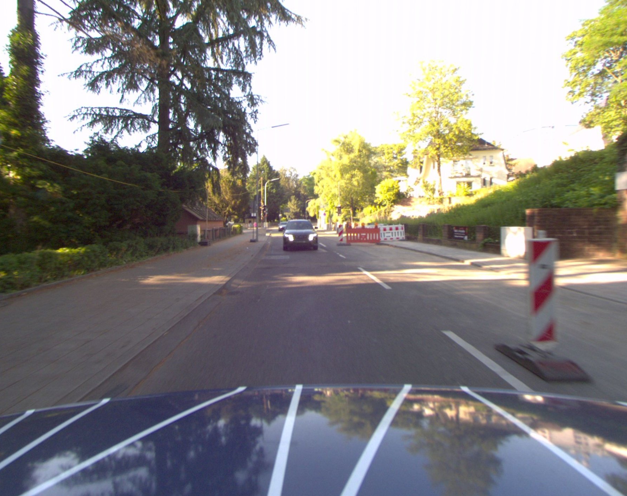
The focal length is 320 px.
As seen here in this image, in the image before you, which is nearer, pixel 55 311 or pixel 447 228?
pixel 55 311

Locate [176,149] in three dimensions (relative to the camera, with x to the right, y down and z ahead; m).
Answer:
(-7.33, -5.25, 16.49)

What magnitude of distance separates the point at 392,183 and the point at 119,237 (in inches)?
1405

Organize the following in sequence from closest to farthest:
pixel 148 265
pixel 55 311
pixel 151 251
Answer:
pixel 55 311, pixel 148 265, pixel 151 251

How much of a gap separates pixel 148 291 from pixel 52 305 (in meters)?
1.72

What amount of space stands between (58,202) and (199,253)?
283 inches

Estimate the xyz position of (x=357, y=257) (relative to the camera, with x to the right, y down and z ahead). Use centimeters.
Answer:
(183, 37, 1392)

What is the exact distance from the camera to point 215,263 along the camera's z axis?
39.0 ft

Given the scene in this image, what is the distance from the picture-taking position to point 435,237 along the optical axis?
65.2ft

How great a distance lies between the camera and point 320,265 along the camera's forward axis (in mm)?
11875

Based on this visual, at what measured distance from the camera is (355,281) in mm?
8582

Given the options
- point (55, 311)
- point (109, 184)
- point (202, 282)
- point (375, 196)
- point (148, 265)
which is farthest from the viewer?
point (375, 196)

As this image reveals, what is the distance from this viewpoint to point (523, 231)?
11.1 meters

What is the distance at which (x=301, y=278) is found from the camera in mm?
9150

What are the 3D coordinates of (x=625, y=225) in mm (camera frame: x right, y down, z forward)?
(9353, -701, 10088)

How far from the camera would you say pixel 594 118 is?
39251 millimetres

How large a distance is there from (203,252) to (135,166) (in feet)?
17.6

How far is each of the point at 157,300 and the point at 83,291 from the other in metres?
2.00

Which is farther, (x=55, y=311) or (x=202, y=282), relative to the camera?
(x=202, y=282)

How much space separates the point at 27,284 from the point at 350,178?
41164 millimetres

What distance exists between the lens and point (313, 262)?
12.5 meters

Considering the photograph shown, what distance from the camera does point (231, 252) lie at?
15956 mm
